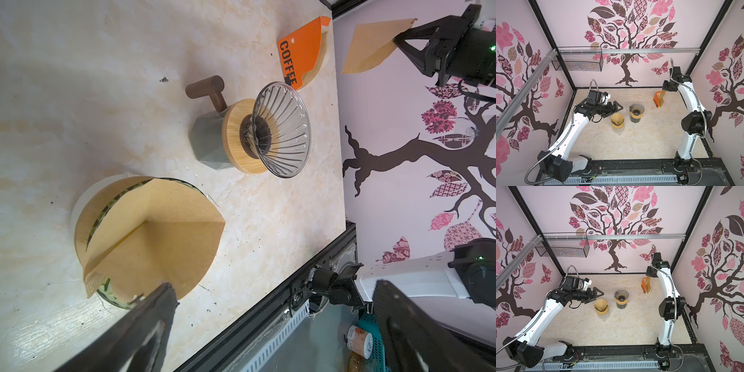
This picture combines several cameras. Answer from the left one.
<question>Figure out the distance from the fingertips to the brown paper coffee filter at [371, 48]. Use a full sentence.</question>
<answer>Measured from the fingertips, the brown paper coffee filter at [371, 48] is 16.5 inches away.</answer>
